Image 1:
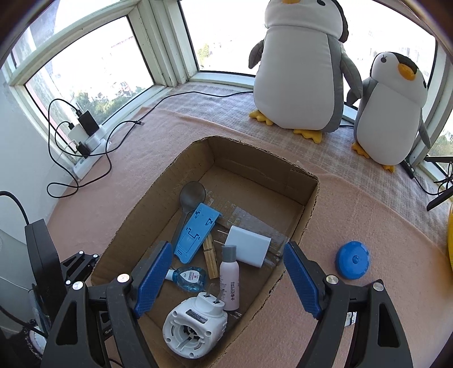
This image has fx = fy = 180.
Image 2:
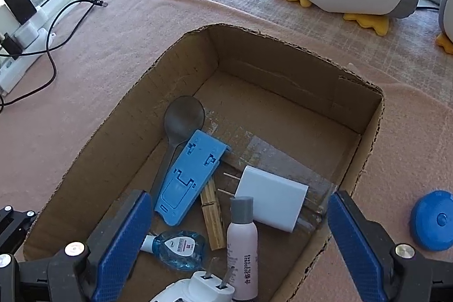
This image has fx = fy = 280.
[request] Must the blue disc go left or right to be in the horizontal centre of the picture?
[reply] left
